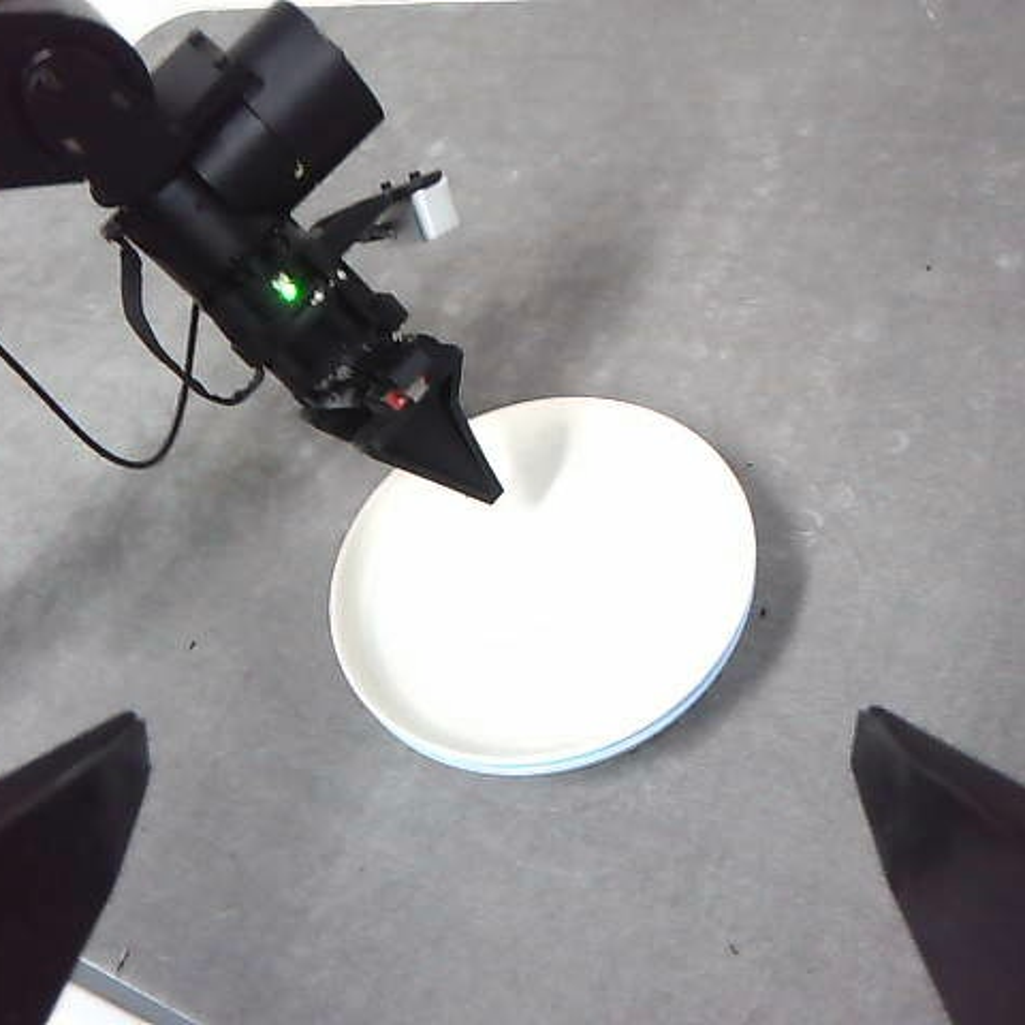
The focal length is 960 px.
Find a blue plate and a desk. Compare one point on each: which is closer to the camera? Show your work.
Blue plate: at (701, 682), depth ≈ 40.9 cm
Desk: at (912, 259), depth ≈ 55.4 cm
Compare the depths: 40.9 < 55.4
Answer: blue plate
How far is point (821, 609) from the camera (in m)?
0.445
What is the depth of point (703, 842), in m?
0.400
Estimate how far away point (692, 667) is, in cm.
41.9
